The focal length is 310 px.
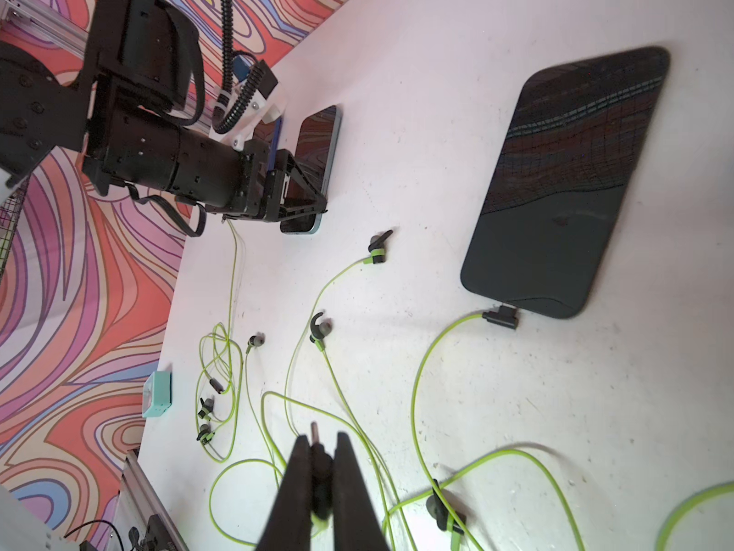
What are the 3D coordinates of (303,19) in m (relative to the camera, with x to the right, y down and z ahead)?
(-0.105, -0.386, 0.487)

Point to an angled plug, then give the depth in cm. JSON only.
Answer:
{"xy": [501, 319], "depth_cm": 21.4}

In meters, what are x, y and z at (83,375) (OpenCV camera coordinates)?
(-0.553, 0.182, 0.529)

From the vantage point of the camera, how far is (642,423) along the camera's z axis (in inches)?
6.71

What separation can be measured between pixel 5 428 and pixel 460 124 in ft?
2.632

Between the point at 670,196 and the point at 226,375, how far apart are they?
0.456 meters

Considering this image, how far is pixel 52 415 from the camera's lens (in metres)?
0.493

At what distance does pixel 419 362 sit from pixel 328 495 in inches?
6.88

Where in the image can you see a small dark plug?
(314, 432)

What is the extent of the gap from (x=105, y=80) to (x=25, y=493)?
0.688 metres

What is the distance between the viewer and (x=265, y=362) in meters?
0.365

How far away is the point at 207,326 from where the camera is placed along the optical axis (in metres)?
0.483

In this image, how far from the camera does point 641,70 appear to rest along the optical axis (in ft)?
0.656

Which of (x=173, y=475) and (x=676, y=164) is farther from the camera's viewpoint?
(x=173, y=475)

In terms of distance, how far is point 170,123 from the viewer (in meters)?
0.244

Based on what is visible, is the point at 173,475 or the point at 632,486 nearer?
the point at 632,486

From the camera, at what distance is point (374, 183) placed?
319 millimetres

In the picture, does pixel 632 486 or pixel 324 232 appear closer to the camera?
pixel 632 486

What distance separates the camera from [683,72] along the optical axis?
19.4 cm
